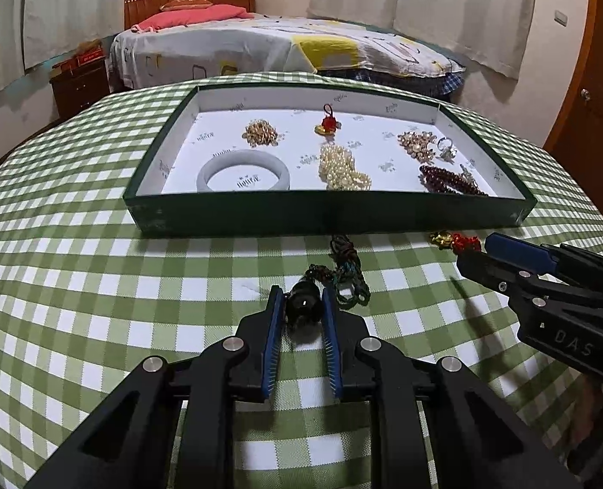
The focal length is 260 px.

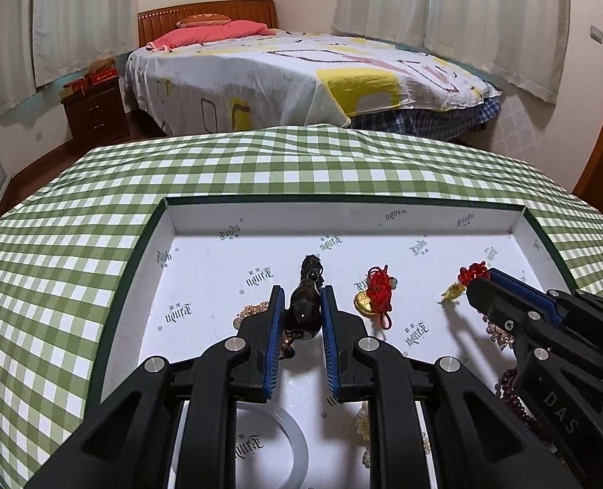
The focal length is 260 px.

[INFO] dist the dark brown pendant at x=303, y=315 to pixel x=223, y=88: 60.7 centimetres
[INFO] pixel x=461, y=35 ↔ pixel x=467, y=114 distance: 71.3 centimetres
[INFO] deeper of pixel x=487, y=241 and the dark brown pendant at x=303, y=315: Pixel x=487, y=241
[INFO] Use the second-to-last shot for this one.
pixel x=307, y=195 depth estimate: 13.8 centimetres
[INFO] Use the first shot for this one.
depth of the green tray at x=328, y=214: 15.2 centimetres
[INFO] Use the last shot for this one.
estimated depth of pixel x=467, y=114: 83.1 centimetres
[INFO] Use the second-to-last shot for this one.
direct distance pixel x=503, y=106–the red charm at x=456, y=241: 172.3 centimetres
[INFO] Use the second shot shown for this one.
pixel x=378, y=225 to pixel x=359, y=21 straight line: 196.5 centimetres
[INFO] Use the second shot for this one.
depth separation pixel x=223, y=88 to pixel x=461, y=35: 40.5 centimetres
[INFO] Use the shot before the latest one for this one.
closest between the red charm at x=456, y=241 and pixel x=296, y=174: The red charm at x=456, y=241
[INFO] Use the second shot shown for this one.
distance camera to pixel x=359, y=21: 133.3 centimetres
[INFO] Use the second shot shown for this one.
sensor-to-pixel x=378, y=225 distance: 20.0 centimetres
